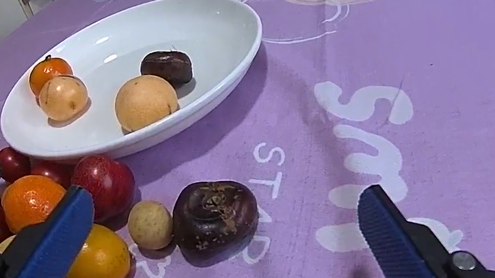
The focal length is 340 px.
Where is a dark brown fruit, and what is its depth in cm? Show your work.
Pixel: (169, 65)
Opposite edges: (144, 56), (192, 76)
Apparent span = sqrt((192 - 144)**2 + (76 - 56)**2) = 52 px
Real span ~ 4.2 cm
Distance from the camera = focal length * real span / apparent span = 340 * 4.2 / 52 = 27.5 cm
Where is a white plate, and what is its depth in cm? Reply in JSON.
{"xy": [216, 30], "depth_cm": 34.6}
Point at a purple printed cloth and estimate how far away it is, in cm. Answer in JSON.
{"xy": [401, 68], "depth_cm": 25.5}
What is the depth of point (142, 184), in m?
0.22
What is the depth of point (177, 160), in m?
0.23
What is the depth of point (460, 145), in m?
0.18
